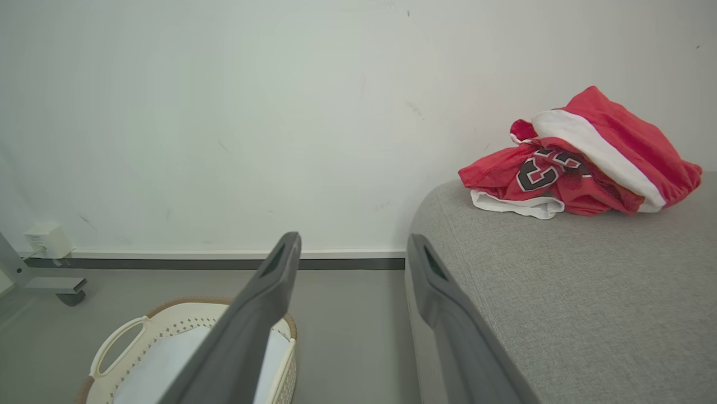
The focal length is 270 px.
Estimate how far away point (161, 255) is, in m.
0.788
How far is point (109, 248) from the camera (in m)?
0.796
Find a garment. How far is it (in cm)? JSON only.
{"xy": [594, 156], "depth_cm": 26.5}
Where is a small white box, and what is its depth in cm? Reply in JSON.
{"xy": [56, 243], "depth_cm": 75.1}
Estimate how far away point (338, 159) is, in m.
0.620
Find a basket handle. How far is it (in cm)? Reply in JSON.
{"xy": [140, 320], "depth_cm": 47.5}
